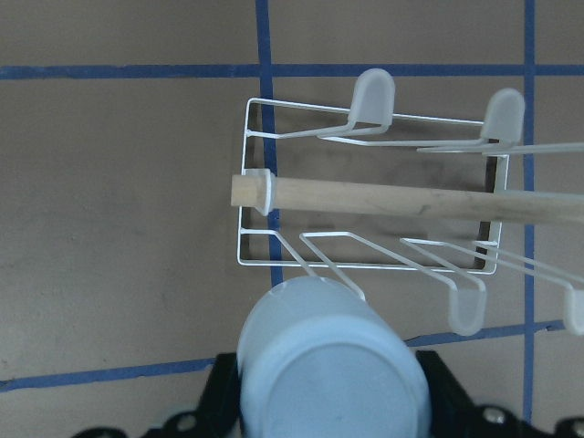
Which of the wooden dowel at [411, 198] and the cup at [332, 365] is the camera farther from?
wooden dowel
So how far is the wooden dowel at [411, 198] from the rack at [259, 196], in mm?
66
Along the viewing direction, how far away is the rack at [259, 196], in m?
0.174
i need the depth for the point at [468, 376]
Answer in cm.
39.7
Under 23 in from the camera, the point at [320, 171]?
Yes.
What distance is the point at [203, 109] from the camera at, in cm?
33.5
